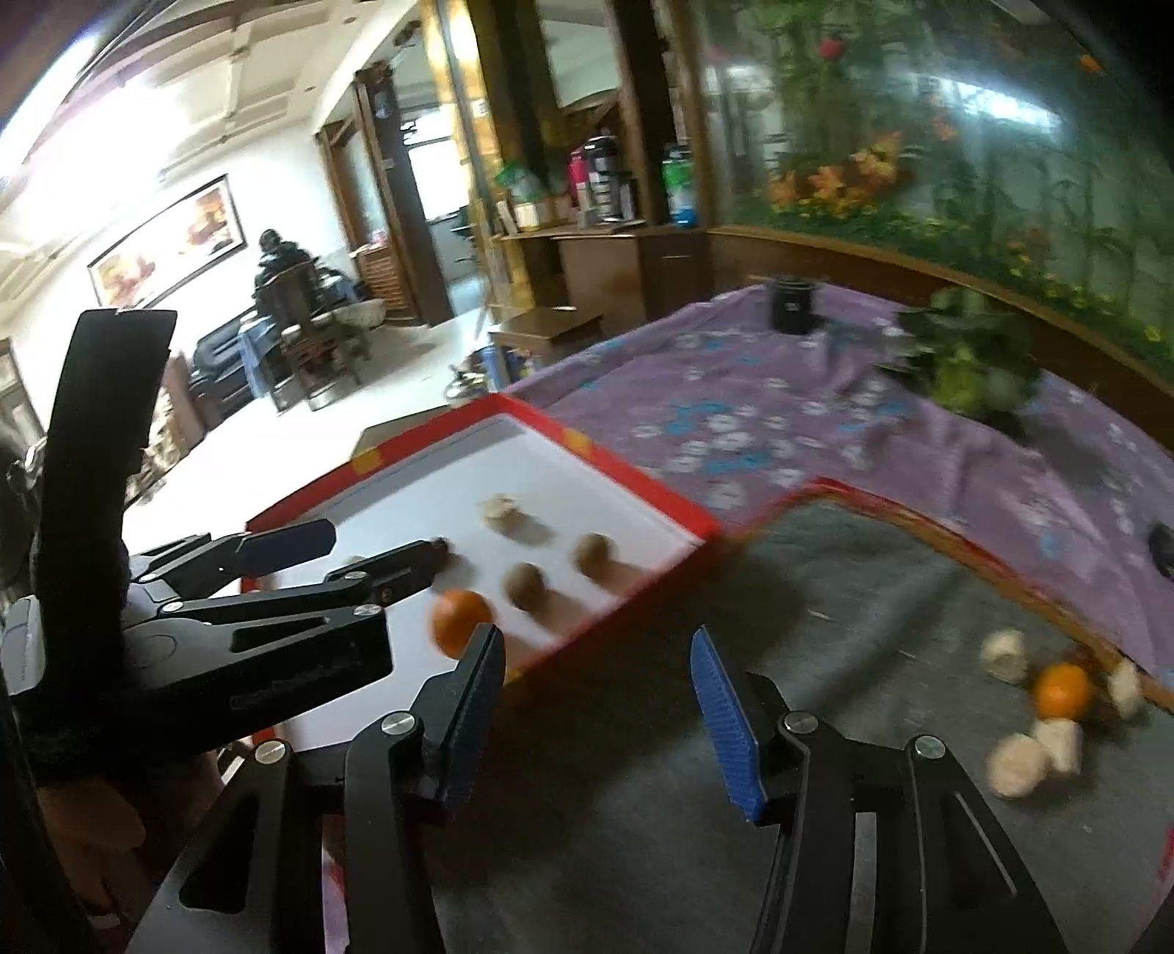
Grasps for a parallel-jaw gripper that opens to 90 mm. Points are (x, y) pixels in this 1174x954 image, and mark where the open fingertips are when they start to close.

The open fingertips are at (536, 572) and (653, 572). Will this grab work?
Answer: No

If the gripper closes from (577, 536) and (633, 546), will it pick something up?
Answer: No

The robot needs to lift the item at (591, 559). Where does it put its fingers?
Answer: [[566, 559], [624, 569]]

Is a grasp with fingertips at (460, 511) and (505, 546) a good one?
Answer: No

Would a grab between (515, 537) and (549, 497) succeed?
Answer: No

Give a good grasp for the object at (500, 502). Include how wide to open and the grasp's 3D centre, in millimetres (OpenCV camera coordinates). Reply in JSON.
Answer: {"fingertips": [[472, 530], [537, 505]], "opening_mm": 46, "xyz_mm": [-57, -3, 291]}

